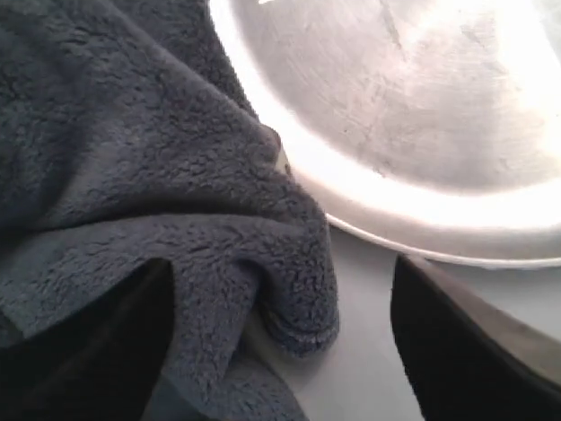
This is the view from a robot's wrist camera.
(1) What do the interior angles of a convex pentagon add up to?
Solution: The interior angles of a convex pentagon add up to 540 degrees.
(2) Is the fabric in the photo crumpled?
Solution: Yes, the fabric is bunched up in folds.
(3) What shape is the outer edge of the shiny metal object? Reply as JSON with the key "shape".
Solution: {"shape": "round"}
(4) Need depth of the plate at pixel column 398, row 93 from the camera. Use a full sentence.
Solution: The plate at pixel column 398, row 93 lies at roughly 0.172 m from the camera.
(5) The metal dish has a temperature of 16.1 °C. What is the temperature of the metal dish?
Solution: 16.1 °C
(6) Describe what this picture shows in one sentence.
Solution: A crumpled dark grey cloth lies on a pale surface beside a shiny silver metal dish, with two dark, blurry gripper fingers at the bottom of the view.
